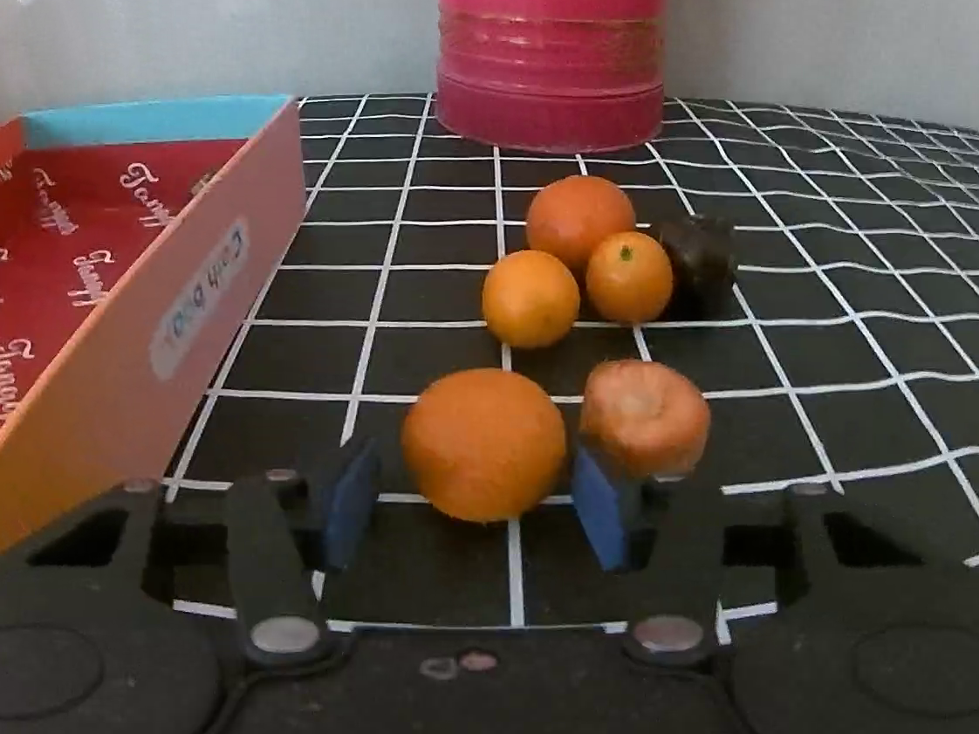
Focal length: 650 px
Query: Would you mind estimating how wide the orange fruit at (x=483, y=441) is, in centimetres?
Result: Roughly 3.7 centimetres.
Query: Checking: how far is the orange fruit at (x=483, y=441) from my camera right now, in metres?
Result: Roughly 0.141 metres.
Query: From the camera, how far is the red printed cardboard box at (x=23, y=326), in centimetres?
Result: Roughly 21.4 centimetres.
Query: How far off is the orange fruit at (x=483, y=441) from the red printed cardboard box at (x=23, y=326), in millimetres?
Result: Roughly 199 millimetres.
